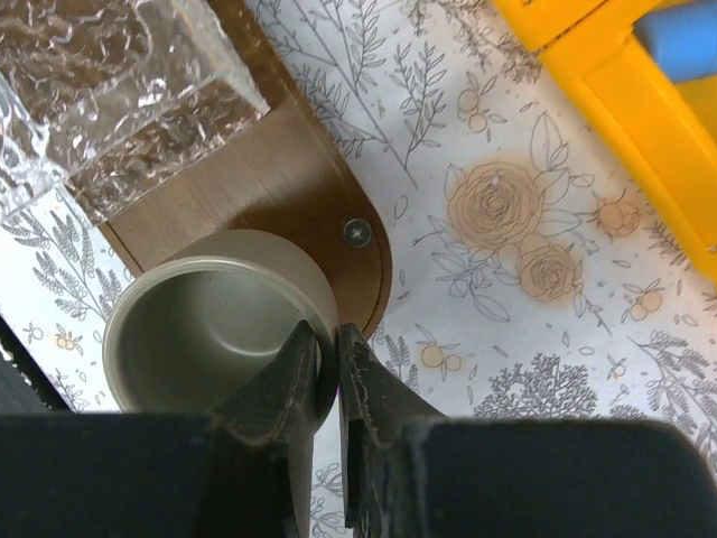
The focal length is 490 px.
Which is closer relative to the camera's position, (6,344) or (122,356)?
(122,356)

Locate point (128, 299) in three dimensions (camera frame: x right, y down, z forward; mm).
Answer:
(-61, 8, 125)

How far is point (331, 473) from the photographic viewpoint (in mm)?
250

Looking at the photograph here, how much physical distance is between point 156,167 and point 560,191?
0.175 m

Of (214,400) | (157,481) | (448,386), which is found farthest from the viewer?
(448,386)

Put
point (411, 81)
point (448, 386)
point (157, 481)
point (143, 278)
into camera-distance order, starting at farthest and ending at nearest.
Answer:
point (448, 386) → point (411, 81) → point (143, 278) → point (157, 481)

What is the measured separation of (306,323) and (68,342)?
0.161 meters

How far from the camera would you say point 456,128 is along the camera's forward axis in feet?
0.714

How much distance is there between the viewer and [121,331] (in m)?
0.129

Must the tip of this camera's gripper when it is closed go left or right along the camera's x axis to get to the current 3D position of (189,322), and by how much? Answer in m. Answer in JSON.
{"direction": "left", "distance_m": 0.048}

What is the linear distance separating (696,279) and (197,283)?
0.738 ft

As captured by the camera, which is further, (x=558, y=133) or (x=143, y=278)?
(x=558, y=133)

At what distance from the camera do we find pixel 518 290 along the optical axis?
0.766 ft

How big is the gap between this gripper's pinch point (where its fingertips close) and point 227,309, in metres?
0.042

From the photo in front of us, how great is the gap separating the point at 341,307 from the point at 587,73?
0.127 meters

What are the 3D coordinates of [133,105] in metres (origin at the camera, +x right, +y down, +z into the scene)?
(-0.052, -0.038, 0.109)

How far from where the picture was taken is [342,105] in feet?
0.701

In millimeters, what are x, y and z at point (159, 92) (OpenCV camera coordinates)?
(-46, -40, 108)

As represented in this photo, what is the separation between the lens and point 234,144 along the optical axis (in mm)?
189

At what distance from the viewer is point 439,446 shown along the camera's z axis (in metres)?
0.033

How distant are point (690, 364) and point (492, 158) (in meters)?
0.142

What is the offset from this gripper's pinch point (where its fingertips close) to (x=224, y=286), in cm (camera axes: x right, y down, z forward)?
(-3.7, -1.4, 1.7)

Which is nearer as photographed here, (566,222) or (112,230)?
(112,230)

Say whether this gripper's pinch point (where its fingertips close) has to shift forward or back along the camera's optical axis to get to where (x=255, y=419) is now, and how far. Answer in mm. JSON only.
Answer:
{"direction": "back", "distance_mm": 74}

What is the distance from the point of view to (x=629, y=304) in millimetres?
236

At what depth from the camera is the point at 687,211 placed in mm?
193

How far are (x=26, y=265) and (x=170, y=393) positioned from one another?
133 millimetres
